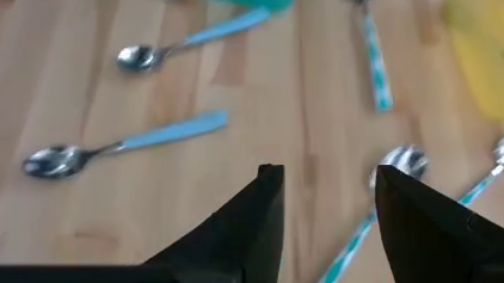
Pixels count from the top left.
> How far in front of the end effector tip, along its axis, is the blue-handled spoon at (59, 161), in cm? Round it. Don't use digits.
Seventeen centimetres
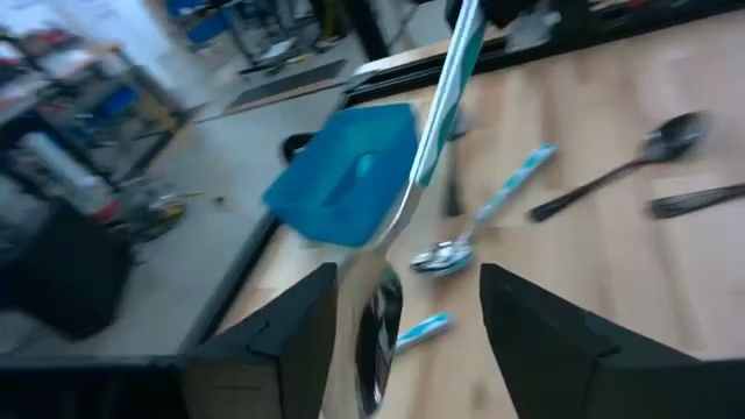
> How far in front of the end effector tip, along its axis, is the light blue striped handle at (544, 151), in cm? Round it. Don't use digits.
Twenty-nine centimetres
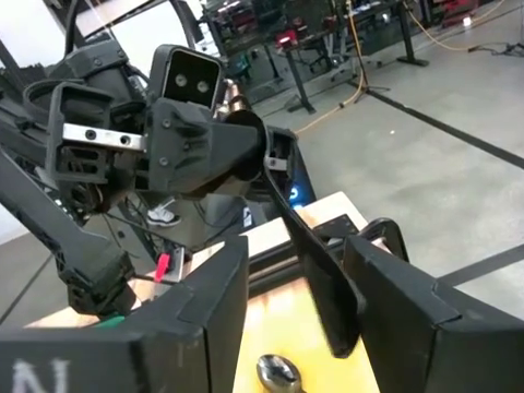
> How far in front of the end effector tip, along its axis, is the silver spoon at (278, 372), in cm? Round it. Don't use digits.
Nineteen centimetres
